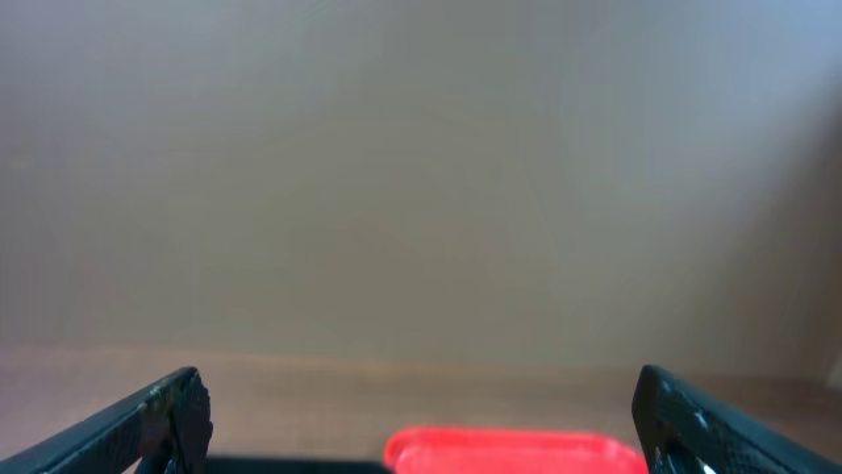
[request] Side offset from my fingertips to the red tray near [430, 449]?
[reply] 0.4 inches to the right, roughly.
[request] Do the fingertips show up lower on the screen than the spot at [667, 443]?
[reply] No.
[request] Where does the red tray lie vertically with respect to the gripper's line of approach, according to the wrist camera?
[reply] Moving 13.4 inches down aligns it.
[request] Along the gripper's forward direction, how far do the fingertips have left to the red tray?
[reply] Still 9.6 inches.
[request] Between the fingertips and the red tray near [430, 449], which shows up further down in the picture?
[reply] In the picture, the red tray near [430, 449] appears further down.
